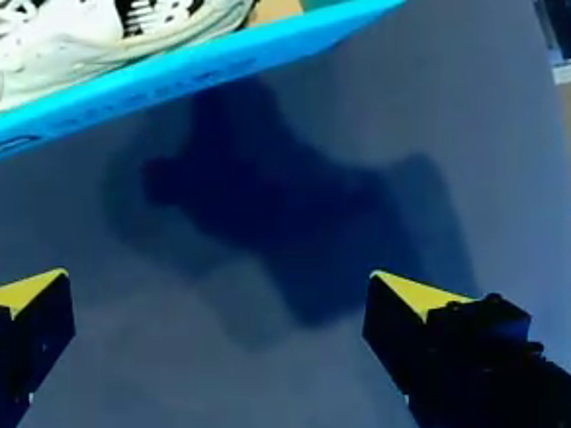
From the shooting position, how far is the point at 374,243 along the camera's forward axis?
385 millimetres

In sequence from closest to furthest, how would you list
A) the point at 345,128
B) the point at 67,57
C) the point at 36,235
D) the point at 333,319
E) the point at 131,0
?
1. the point at 67,57
2. the point at 131,0
3. the point at 36,235
4. the point at 345,128
5. the point at 333,319

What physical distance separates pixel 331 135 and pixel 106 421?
0.350 m

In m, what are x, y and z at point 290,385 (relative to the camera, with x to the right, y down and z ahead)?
(0.010, 0.173, 0.389)

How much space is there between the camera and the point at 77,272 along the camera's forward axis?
0.316 m

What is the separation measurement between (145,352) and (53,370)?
93 mm

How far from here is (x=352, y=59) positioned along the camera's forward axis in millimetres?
349

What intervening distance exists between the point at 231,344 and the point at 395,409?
223 millimetres

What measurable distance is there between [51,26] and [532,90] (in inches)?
19.59

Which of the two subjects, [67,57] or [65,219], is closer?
[67,57]

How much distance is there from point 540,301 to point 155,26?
0.563 metres

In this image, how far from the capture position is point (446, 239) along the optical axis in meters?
0.410

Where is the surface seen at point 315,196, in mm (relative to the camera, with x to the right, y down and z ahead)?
(26, -15, 360)

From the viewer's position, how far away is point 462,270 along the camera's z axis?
0.424 metres

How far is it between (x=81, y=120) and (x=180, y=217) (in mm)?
120

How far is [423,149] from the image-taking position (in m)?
0.384

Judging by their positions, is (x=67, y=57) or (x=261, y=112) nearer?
(x=67, y=57)

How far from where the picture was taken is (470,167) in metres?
0.405

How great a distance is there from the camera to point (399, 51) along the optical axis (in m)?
0.361

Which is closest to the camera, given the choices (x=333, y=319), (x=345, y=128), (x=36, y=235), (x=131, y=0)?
(x=131, y=0)

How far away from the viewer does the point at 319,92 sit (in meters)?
0.346

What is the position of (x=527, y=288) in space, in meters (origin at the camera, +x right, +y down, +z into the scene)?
(0.314, 0.111, 0.467)

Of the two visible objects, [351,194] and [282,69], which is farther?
[351,194]
